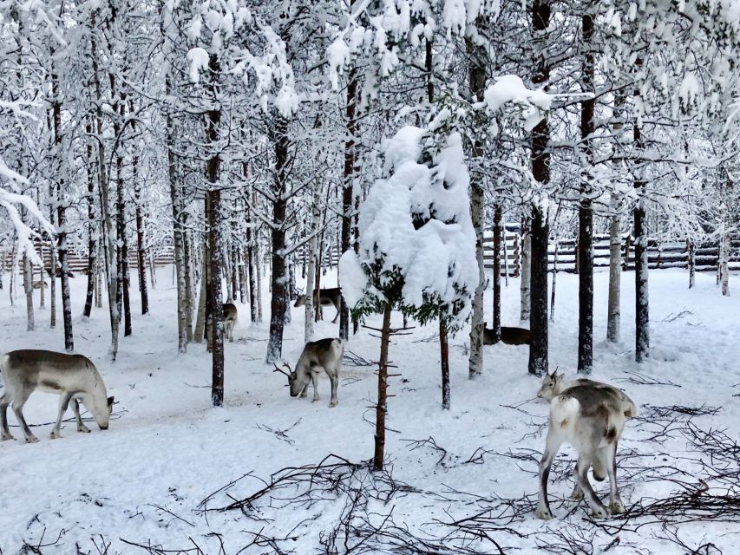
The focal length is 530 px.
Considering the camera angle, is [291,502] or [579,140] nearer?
[291,502]

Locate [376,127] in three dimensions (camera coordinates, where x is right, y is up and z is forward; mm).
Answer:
(155, 3325, 11727)

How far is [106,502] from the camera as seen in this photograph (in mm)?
6350

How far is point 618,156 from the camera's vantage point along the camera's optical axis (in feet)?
33.3

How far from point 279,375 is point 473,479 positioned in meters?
7.79

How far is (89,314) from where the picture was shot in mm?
21251

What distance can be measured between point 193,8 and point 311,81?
3.89 metres

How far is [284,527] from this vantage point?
17.8 ft

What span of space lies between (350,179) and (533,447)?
25.5ft

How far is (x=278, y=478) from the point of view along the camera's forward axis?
6.90 meters

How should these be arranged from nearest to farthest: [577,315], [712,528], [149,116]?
1. [712,528]
2. [149,116]
3. [577,315]

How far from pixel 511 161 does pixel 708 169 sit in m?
6.39

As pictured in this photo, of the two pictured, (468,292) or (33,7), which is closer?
(468,292)

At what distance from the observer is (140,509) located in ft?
20.3

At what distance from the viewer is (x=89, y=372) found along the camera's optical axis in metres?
9.45

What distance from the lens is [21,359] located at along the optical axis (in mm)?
8867

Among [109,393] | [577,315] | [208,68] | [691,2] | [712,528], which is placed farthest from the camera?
[577,315]

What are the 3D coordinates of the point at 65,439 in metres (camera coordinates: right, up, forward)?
(-5.11, -2.72, 8.84)

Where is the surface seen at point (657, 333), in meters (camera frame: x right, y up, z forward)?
(8.61, -1.68, 15.86)

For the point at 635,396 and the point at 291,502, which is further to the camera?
the point at 635,396

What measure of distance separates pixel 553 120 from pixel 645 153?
2070 mm

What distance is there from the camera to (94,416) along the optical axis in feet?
31.7

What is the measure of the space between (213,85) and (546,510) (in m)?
8.52
